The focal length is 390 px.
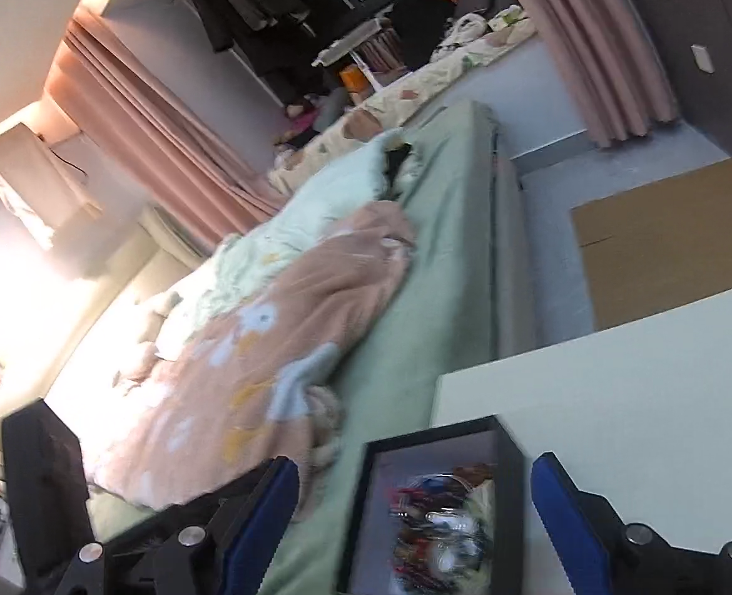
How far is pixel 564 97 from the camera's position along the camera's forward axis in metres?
1.31

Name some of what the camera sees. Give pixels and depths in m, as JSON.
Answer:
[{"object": "blurred jewelry", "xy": [438, 541], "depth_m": 0.195}, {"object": "box", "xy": [507, 491], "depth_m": 0.189}]

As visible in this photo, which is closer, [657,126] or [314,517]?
[314,517]

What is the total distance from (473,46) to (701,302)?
153.3 centimetres

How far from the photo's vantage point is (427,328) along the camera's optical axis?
0.45 metres

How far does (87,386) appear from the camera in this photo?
1532 millimetres

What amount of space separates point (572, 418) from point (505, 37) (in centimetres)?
157.5

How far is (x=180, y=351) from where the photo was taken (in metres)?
1.17

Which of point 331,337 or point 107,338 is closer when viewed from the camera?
point 331,337

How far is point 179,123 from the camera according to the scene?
5.825 feet

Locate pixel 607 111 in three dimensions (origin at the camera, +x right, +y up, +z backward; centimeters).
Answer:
(89.2, 77.2, -115.4)

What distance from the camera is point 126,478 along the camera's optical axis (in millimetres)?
757

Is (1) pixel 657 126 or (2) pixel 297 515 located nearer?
(2) pixel 297 515

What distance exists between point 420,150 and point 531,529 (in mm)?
996

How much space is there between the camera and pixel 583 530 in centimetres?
6.5

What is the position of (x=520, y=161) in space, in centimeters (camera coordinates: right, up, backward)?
(66.6, 63.5, -156.1)

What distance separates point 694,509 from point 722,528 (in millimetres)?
23

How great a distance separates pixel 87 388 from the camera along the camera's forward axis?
1.53 meters
